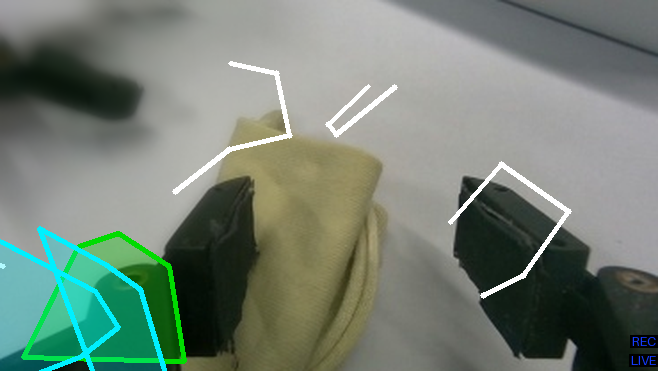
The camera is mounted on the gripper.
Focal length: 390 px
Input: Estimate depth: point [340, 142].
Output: About 15.7 cm.
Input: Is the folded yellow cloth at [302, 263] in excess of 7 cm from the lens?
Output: Yes.
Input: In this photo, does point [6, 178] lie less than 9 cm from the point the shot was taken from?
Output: No.
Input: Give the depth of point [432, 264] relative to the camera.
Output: About 12.5 cm.
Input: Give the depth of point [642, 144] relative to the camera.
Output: About 13.3 cm.
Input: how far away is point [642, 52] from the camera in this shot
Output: About 15.3 cm.
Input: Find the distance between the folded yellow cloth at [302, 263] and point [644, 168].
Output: About 11.8 cm.
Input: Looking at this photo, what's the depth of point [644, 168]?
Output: About 12.9 cm.
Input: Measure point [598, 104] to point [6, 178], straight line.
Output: About 25.7 cm.
